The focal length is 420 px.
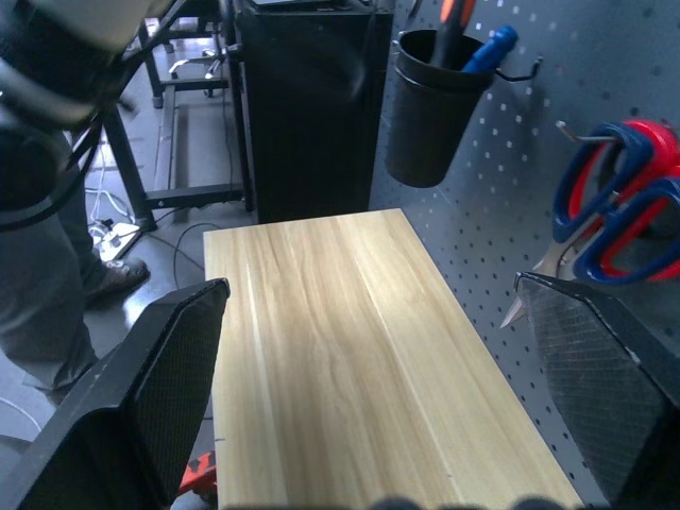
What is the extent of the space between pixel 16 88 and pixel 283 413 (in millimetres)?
312

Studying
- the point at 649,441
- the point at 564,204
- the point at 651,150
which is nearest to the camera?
the point at 649,441

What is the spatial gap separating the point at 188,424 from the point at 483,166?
387mm

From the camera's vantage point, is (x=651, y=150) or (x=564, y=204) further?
(x=564, y=204)

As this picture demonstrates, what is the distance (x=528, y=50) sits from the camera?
318 mm

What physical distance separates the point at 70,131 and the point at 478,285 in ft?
1.259

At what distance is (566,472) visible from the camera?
343 millimetres

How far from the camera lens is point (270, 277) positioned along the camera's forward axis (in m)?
0.518

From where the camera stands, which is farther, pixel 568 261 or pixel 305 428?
pixel 305 428

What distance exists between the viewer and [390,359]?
431 millimetres

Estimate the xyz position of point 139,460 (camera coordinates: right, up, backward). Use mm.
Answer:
(-30, -32, -64)

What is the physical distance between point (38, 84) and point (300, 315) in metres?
0.319

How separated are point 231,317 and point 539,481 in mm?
333

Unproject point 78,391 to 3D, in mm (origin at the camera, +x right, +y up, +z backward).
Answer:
(-39, -21, -63)

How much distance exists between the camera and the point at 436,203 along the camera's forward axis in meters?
0.520

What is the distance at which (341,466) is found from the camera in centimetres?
34.9

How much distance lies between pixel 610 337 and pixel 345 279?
450 millimetres

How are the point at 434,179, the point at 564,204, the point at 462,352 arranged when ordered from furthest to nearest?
1. the point at 462,352
2. the point at 434,179
3. the point at 564,204

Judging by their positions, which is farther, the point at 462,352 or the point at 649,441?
the point at 462,352

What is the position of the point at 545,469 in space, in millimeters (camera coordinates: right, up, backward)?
(178, -182, -350)

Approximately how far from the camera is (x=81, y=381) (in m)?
0.065

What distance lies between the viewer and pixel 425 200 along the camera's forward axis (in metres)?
0.552

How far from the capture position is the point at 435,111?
0.318 metres
